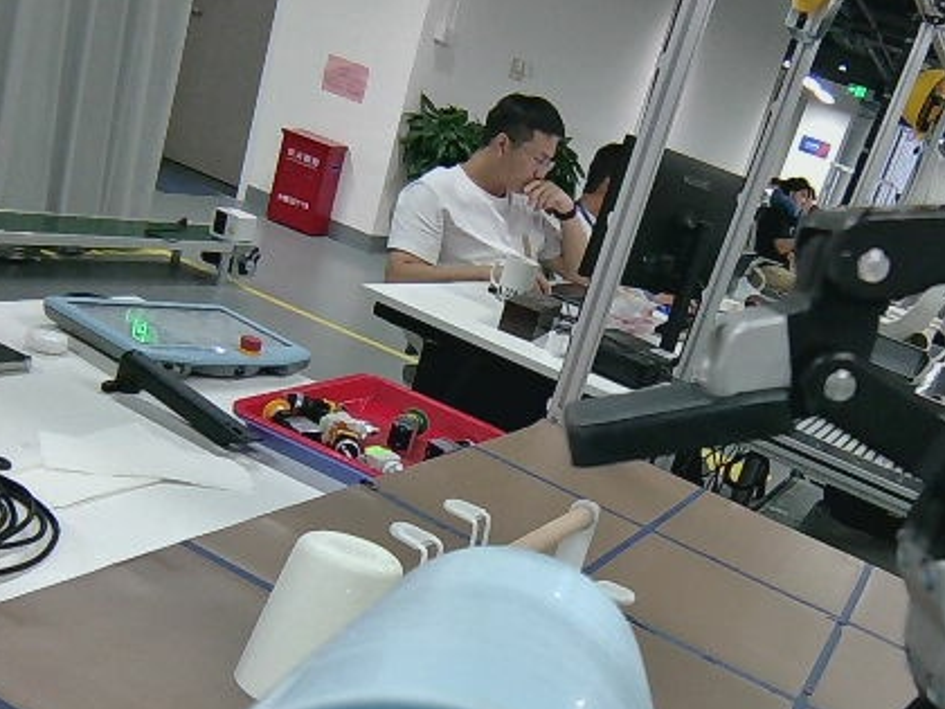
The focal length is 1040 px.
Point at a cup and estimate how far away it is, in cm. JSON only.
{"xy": [336, 577], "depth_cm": 52.6}
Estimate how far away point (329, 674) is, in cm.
13.3
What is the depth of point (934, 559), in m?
0.178
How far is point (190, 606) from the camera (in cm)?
73.9
